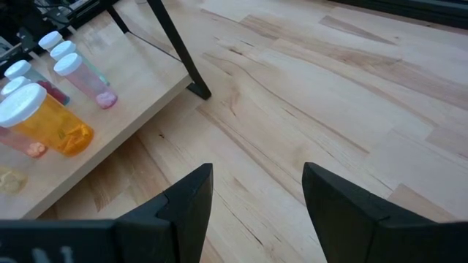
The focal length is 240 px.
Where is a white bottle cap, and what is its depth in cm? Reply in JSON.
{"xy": [69, 63], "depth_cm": 23.7}
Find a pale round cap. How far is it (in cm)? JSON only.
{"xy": [66, 47], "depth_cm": 25.8}
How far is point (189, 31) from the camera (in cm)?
40.9
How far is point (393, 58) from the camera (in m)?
0.247
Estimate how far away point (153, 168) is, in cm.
26.1
